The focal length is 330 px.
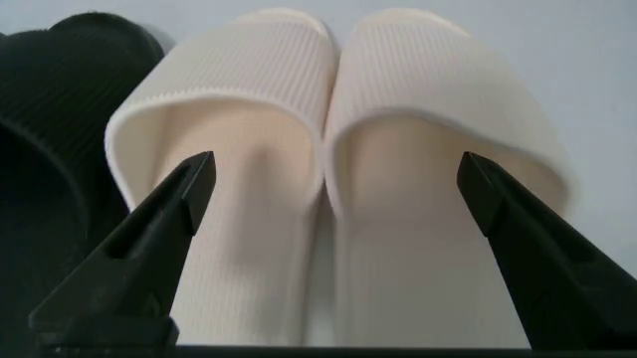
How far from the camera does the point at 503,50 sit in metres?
0.191

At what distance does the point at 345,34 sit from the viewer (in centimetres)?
17.4

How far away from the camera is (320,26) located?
0.171 metres

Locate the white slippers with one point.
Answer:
[248, 89]
